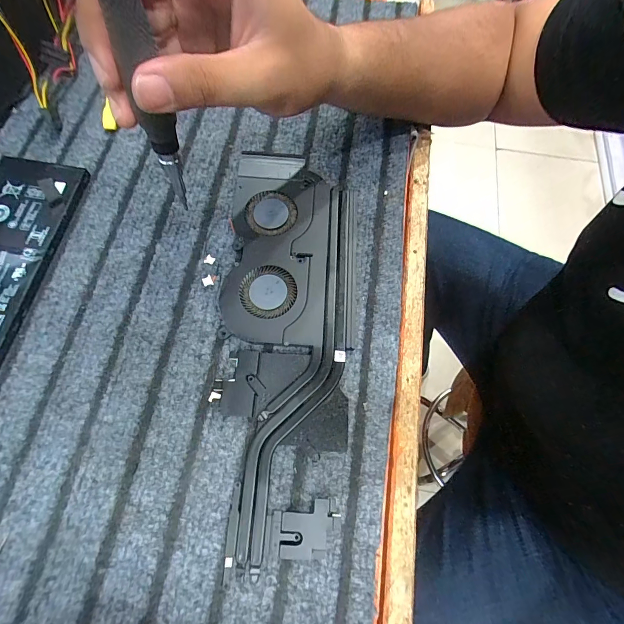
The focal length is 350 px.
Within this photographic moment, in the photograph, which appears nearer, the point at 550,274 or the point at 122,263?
the point at 122,263

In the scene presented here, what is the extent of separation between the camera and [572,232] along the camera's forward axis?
1.416 metres

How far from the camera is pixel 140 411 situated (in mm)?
234

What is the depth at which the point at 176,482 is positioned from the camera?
219mm

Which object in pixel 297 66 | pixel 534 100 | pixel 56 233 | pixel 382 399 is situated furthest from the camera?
pixel 534 100

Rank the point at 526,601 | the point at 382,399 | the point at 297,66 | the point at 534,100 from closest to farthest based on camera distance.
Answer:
1. the point at 297,66
2. the point at 382,399
3. the point at 534,100
4. the point at 526,601

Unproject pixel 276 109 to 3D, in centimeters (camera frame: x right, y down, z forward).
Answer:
(-2.0, -11.3, 19.3)

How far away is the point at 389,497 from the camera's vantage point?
223 mm

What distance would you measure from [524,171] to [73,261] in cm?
158.1

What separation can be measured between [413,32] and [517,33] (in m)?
0.122

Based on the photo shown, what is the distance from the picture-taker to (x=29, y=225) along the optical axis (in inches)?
10.62

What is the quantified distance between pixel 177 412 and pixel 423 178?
0.925 feet

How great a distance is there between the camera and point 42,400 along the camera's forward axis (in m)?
0.234

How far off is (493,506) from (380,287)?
329 mm

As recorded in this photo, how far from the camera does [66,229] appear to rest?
276 mm

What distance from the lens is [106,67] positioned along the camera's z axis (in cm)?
15.7

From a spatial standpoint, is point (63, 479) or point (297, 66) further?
point (63, 479)

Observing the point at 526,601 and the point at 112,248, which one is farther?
the point at 526,601

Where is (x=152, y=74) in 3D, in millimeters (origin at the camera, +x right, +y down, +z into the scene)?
(-71, -105, 153)

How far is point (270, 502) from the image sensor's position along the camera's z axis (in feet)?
0.712

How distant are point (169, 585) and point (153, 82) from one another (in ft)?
0.874

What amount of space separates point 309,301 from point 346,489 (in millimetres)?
128

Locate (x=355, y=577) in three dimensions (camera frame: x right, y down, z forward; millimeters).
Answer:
(26, 158, 205)
